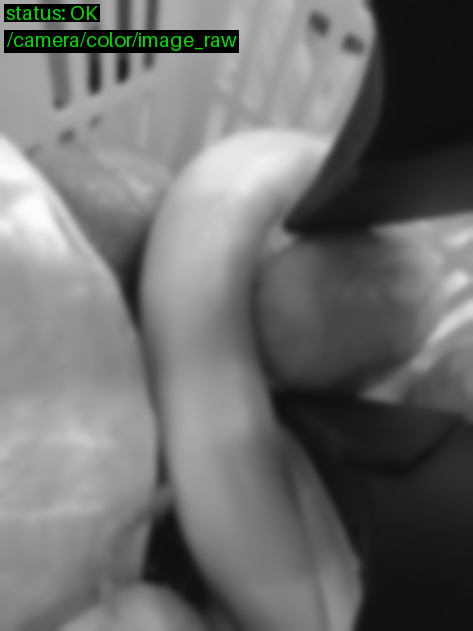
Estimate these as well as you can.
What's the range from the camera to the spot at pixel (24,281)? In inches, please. 2.9
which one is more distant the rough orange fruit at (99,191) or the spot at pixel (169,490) rough orange fruit at (99,191)
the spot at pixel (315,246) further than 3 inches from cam yes
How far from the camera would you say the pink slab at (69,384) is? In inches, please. 2.9
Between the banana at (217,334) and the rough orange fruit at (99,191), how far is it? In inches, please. 2.3
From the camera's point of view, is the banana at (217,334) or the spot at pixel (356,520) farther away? banana at (217,334)
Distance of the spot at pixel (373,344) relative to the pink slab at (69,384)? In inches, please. 3.1
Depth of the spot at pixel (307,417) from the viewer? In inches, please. 4.3
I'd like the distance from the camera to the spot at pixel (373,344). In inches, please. 4.2
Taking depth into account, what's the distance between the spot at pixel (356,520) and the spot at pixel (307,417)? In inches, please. 1.6
